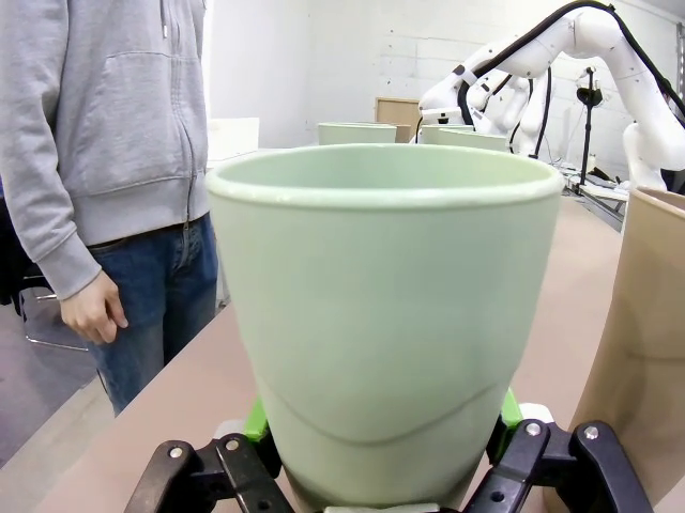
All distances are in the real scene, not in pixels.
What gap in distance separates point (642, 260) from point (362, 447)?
0.109 m

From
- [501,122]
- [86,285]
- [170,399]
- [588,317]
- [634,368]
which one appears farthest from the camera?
[501,122]

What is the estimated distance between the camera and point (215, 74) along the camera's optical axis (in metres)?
1.853

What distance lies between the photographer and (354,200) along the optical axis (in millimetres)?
52

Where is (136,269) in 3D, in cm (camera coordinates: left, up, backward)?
(32.0, -1.0, -54.3)

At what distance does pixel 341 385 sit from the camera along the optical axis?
0.068 meters

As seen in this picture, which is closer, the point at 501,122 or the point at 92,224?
the point at 92,224

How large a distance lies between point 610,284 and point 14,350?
7.949 ft

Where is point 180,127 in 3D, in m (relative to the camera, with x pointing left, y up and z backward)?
(0.252, 0.210, -0.540)

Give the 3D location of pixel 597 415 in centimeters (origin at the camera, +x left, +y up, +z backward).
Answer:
(-10.5, -6.3, -12.8)

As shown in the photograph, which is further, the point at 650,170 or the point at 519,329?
the point at 650,170

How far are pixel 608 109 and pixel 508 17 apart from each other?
129.7 cm

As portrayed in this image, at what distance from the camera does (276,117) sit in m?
2.790

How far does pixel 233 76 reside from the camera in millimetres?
2044

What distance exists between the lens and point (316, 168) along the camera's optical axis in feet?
0.370

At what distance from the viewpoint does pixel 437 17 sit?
3104 millimetres

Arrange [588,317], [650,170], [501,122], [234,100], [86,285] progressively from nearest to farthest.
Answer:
1. [588,317]
2. [86,285]
3. [650,170]
4. [234,100]
5. [501,122]

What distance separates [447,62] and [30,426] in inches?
159.37

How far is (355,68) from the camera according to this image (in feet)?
11.248

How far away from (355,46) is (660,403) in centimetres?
388.0

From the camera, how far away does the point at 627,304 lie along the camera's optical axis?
114mm

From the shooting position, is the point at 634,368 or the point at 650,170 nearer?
the point at 634,368

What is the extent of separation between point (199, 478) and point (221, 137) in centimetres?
140.3
